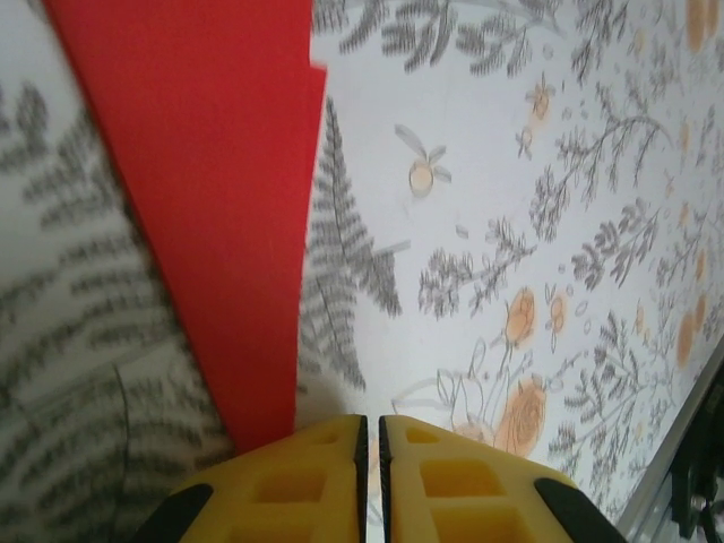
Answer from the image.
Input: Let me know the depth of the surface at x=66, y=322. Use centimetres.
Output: 6.1 cm.
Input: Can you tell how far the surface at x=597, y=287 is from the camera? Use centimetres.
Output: 18.8 cm.
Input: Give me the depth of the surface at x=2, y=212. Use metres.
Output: 0.055 m.
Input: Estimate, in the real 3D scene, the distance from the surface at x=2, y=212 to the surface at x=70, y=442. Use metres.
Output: 0.033 m.
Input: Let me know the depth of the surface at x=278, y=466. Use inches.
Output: 2.7 in.
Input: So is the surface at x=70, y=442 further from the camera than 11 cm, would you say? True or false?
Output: False.
